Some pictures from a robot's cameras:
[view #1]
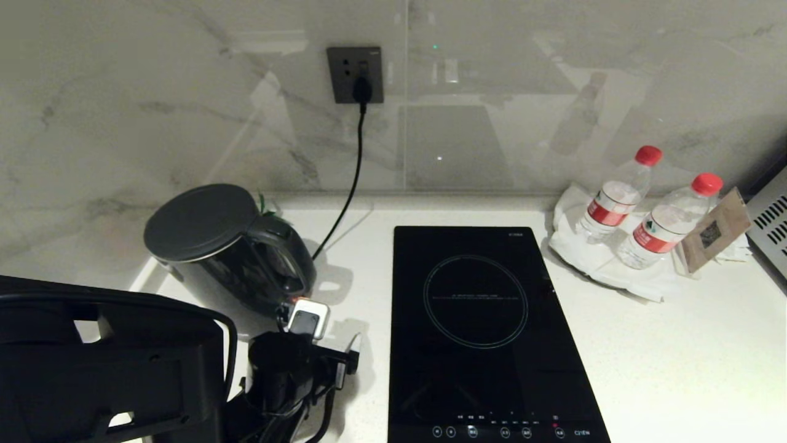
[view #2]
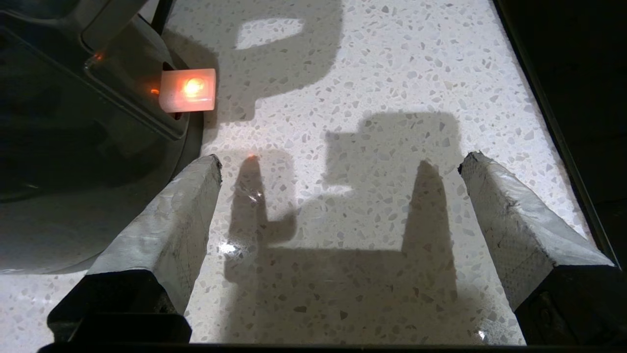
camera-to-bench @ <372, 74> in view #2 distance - 16.5 centimetres.
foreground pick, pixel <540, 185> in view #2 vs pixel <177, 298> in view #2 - Pixel <177, 298> in view #2.
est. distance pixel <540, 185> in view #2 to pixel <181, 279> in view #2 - 15.2 centimetres.
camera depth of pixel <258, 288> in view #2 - 14.2 centimetres.
